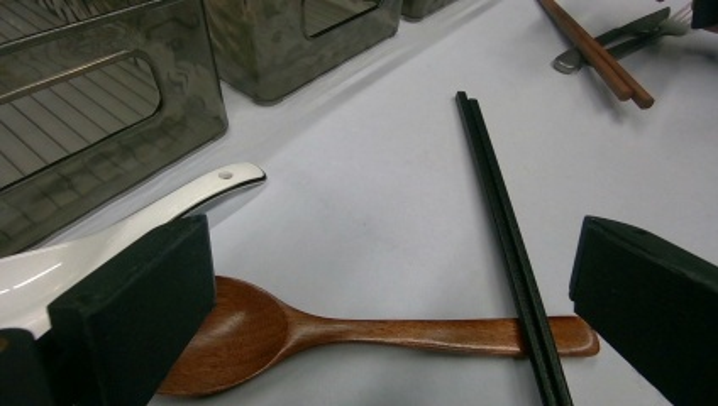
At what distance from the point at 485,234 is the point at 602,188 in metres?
0.087

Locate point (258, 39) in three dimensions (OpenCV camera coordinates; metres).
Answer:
(-0.054, -0.087, 0.195)

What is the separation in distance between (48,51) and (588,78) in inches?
13.17

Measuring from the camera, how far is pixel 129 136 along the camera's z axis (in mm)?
160

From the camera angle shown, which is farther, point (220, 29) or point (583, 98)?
point (583, 98)

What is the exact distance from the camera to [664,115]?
26.6 cm

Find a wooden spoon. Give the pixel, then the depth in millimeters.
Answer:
(254, 334), 129 millimeters

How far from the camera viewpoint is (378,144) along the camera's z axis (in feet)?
0.706

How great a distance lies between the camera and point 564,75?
289 mm

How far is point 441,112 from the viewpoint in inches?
9.51

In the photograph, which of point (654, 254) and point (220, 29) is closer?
point (654, 254)

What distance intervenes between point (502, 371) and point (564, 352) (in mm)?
25

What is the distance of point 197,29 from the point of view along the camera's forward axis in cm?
16.1

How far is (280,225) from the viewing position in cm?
17.3

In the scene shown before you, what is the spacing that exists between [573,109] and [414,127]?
0.124 metres

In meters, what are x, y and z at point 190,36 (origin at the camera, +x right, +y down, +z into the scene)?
(-0.074, -0.073, 0.160)

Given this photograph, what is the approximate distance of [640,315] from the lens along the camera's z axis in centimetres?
7.1

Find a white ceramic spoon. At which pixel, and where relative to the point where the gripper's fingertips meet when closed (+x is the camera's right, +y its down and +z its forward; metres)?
(170, 207), offset (-0.091, -0.006, 0.044)

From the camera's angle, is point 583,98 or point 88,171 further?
point 583,98
